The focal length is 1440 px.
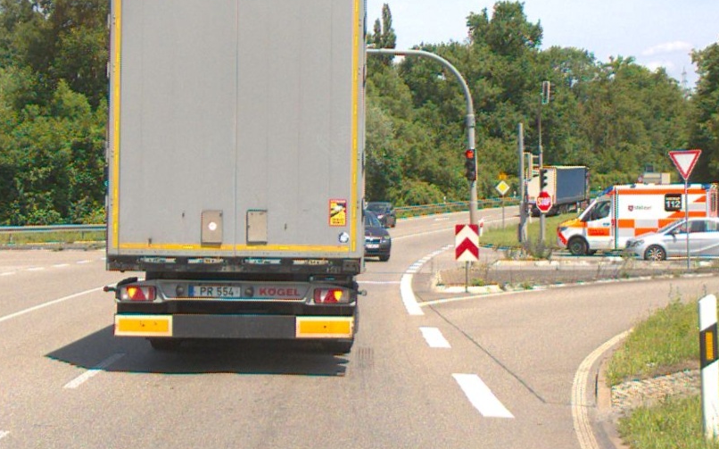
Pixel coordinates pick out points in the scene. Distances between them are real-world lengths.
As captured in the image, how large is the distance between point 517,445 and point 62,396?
424 cm

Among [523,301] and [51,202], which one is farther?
[51,202]

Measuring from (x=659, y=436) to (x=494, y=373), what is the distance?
17.2 ft

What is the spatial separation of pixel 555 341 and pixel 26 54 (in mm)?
64424

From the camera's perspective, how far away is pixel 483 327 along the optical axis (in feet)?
68.9

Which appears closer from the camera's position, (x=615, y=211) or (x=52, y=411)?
(x=52, y=411)

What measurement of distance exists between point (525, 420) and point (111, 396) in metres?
3.58

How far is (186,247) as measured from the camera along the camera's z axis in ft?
45.8

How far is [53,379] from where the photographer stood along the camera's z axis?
44.9 feet

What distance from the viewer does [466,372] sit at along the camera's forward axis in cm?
1476

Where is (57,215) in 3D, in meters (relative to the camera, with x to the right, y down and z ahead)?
(-15.10, -0.41, 71.36)

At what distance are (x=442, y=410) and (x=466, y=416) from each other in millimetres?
277

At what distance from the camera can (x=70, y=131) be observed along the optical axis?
242 feet

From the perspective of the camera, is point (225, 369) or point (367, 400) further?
point (225, 369)

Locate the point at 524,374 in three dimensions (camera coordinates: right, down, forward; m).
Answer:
(1.68, 1.46, 14.78)

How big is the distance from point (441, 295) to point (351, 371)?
14354 mm

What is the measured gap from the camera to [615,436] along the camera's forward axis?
1095cm

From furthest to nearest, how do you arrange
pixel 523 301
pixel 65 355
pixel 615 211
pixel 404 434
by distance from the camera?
pixel 615 211 > pixel 523 301 > pixel 65 355 > pixel 404 434

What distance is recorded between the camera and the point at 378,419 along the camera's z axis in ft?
37.5

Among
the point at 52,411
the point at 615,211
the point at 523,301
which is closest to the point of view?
the point at 52,411

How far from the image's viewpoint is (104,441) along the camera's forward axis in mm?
10011

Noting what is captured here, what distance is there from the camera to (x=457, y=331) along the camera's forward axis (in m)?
20.1

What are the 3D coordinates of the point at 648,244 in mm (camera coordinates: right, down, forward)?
(9880, 656, 49848)
